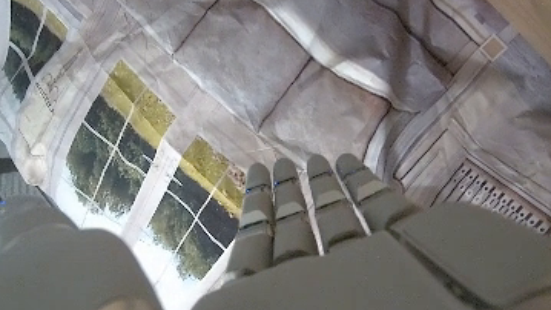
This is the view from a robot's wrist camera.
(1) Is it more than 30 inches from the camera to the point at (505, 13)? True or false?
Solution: false
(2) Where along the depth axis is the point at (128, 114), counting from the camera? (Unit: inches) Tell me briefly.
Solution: In camera coordinates, the point at (128, 114) has a depth of 22.9 inches.
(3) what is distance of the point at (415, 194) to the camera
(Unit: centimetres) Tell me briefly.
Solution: From the viewpoint of this photo, the point at (415, 194) is 51.4 centimetres away.
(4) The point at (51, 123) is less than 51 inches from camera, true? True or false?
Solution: true
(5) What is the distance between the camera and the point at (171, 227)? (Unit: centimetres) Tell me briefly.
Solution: The depth of the point at (171, 227) is 62.4 centimetres.
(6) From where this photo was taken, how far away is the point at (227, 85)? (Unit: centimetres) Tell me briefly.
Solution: Seen from the camera, the point at (227, 85) lies at a depth of 55.6 centimetres.
